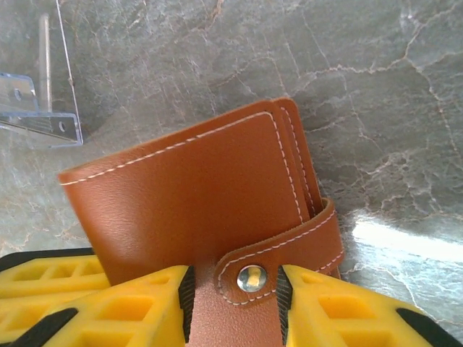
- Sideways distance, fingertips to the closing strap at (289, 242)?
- right: 1.8 centimetres
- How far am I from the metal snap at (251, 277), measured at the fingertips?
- 0.5 centimetres
